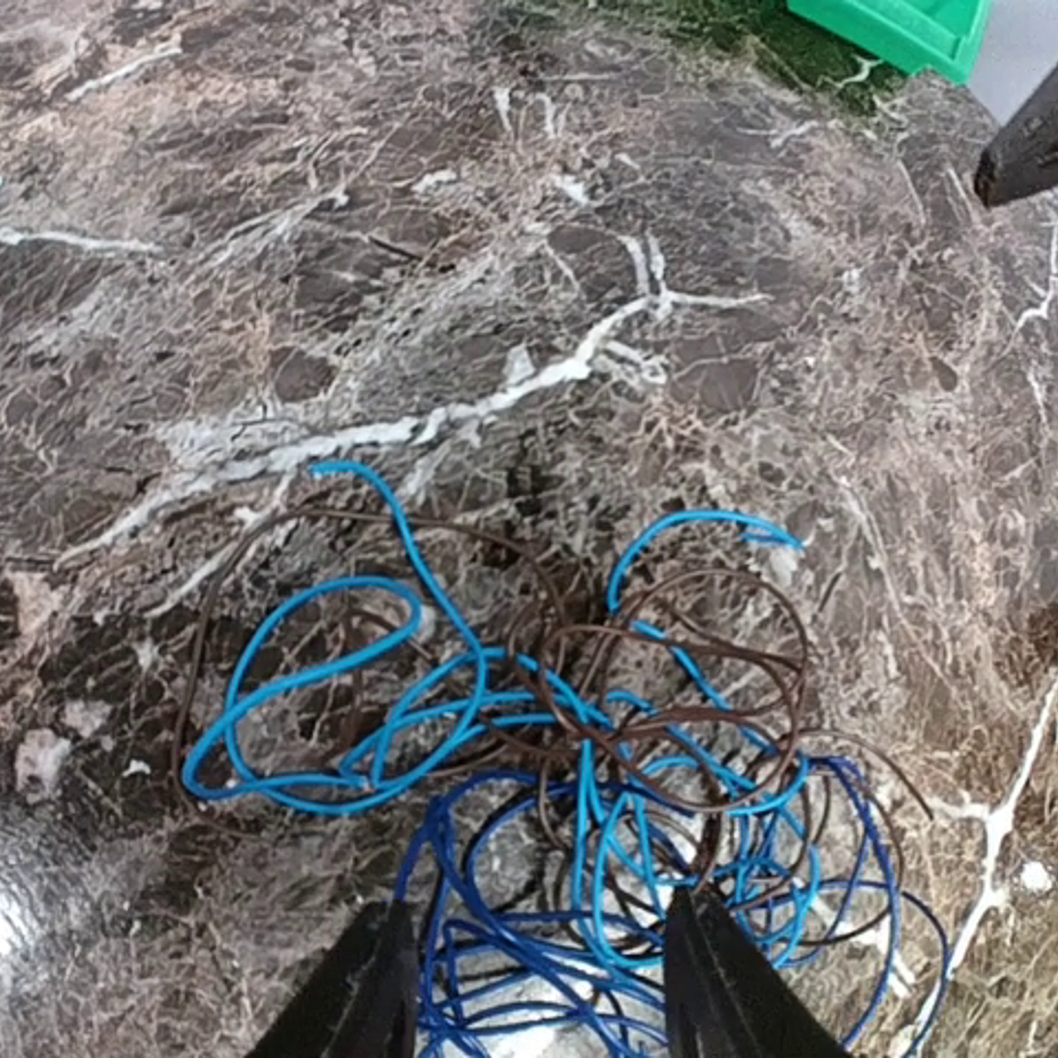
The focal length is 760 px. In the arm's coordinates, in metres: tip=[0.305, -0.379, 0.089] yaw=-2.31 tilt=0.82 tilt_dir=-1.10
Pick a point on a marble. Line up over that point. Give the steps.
Marble: at (594, 281)
Where the gripper would land: (426, 875)
Gap right in the image ≈ 0.046 m
Gap up in the image ≈ 0.165 m
Image right, in the arm's axes = (cos(yaw), sin(yaw)) = (cos(-2.31), sin(-2.31)) = (-0.674, -0.739)
Image up, in the arm's axes = (-sin(yaw), cos(yaw)) = (0.739, -0.674)
Move = gap right · image right + gap up · image up = 0.046 · (-0.674, -0.739) + 0.165 · (0.739, -0.674) = (0.091, -0.145) m
Goal = tip + move = (0.305, -0.379) + (0.091, -0.145) = (0.396, -0.524) m
Length of the move = √(0.091² + (-0.145)²) = 0.171 m
Already lined up (within 0.02 m)? 0.171 ≥ 0.02, so no
